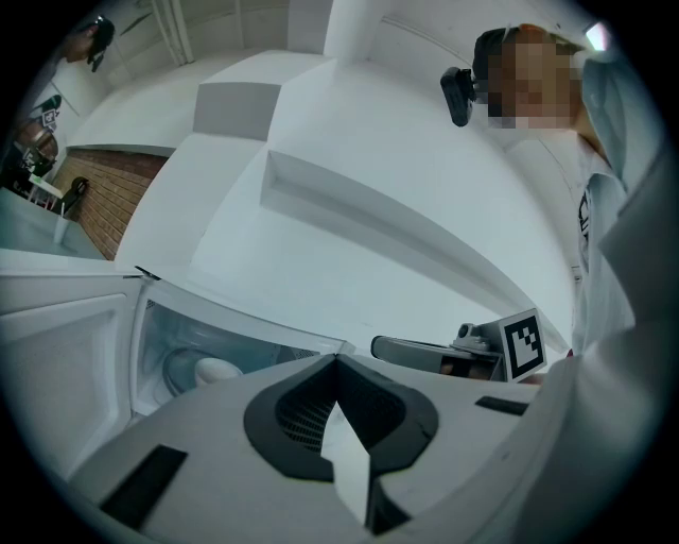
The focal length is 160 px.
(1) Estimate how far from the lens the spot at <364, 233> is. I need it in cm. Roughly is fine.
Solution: About 64 cm
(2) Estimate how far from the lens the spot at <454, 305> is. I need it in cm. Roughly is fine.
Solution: About 69 cm
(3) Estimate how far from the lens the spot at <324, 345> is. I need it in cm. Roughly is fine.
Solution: About 27 cm
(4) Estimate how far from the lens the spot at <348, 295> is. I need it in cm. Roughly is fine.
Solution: About 59 cm
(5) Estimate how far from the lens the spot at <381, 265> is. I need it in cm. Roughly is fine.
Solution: About 64 cm
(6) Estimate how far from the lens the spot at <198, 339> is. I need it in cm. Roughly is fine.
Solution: About 34 cm
